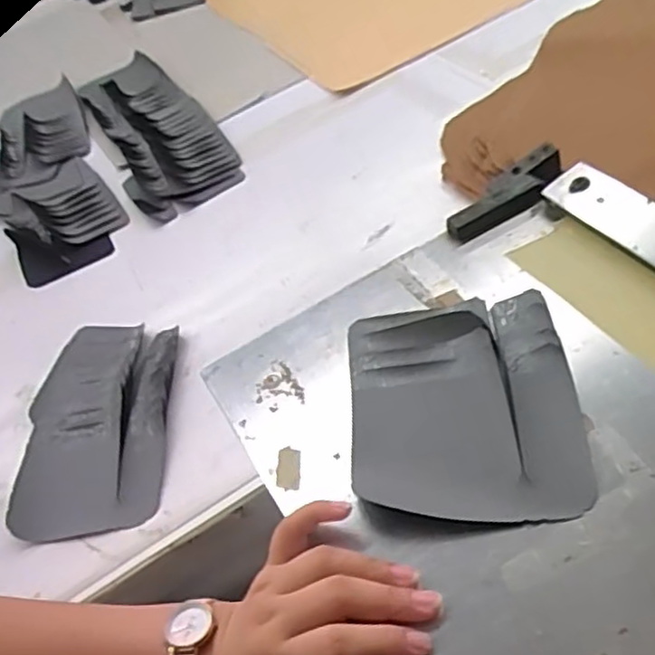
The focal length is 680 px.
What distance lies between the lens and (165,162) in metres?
0.905

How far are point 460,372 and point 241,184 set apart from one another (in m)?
0.525

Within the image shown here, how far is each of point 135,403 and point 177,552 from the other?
0.499 ft

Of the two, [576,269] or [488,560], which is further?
[576,269]

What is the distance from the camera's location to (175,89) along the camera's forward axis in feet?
3.512

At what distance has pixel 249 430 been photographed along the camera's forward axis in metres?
0.427

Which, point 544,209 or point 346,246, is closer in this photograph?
point 544,209

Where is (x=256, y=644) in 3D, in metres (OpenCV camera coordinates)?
(-0.036, 0.159, 0.342)

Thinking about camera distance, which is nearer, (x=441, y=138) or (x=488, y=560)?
(x=488, y=560)

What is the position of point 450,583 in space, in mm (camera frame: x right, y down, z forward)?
(61, 128, 339)

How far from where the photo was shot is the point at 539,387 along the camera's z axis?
1.300 feet

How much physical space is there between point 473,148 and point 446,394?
1.350 ft

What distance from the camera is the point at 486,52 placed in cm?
104.1

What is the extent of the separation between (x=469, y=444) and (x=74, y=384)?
0.425m

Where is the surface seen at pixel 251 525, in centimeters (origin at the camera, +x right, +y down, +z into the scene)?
(-6.0, 15.6, 53.8)

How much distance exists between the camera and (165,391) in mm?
622

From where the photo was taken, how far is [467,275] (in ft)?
1.556

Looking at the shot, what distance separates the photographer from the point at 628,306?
16.93 inches

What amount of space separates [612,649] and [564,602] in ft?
0.087

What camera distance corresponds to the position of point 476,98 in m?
0.849

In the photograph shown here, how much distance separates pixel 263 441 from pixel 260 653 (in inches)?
4.83

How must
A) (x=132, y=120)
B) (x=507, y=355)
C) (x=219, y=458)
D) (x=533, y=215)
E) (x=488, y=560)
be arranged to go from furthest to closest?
1. (x=132, y=120)
2. (x=219, y=458)
3. (x=533, y=215)
4. (x=507, y=355)
5. (x=488, y=560)

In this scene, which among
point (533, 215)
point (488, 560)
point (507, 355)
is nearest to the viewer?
point (488, 560)
